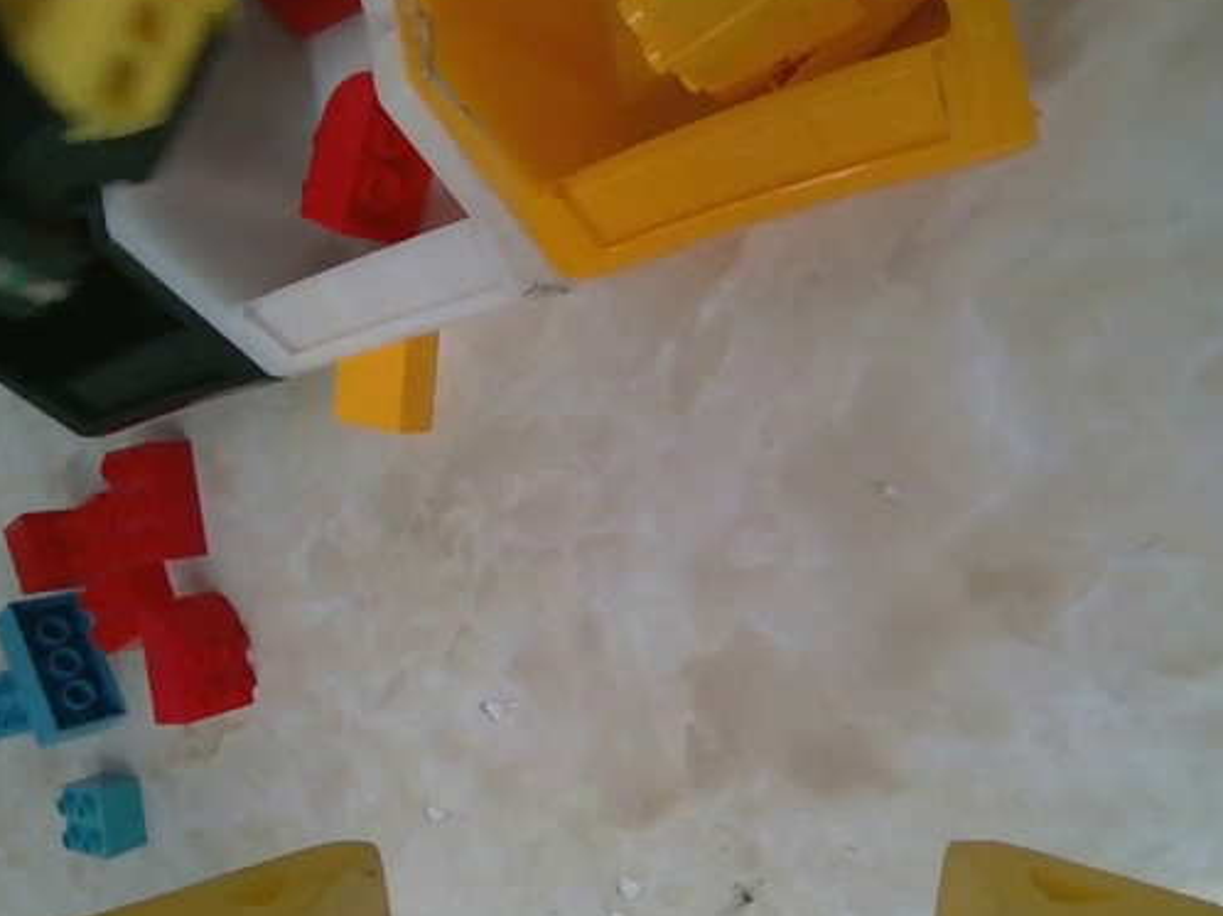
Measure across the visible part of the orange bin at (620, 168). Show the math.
Actual span ≈ 12.8 cm
Edges: (428, 100), (1030, 100)
Span in pixels = 1030 - 428 = 602 px
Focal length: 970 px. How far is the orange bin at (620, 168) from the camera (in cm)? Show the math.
Distance = focal length × actual span / span in pixels = 970 × 12.8 / 602 = 20.6 cm
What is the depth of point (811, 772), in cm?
26.8
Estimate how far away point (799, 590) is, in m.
0.264
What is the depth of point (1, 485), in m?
0.477
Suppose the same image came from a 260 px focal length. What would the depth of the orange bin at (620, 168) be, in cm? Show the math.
Distance = focal length × actual span / span in pixels = 260 × 12.8 / 602 = 5.5 cm
